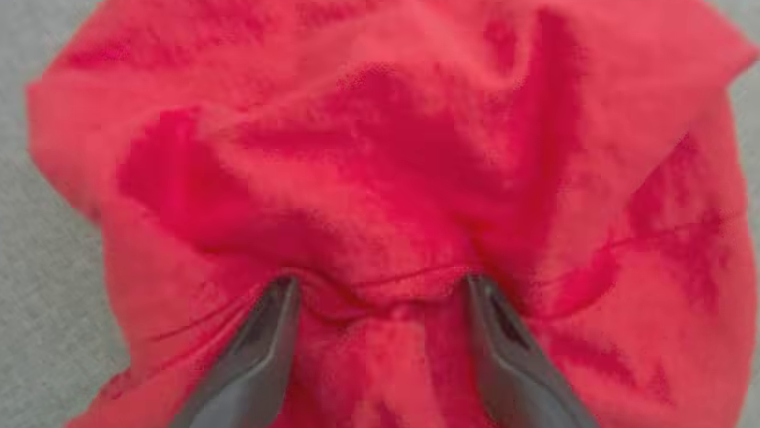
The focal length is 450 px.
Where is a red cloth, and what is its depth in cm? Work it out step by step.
Pixel: (371, 119)
Endpoints: (106, 273), (754, 273)
Size in the image = 754 - 106 = 648 px
Actual size: about 14.2 cm
Distance from the camera = focal length * actual size / size in the image = 450 * 14.2 / 648 = 9.9 cm
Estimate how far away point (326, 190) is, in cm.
9.8
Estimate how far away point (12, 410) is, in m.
0.114
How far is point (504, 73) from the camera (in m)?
0.098
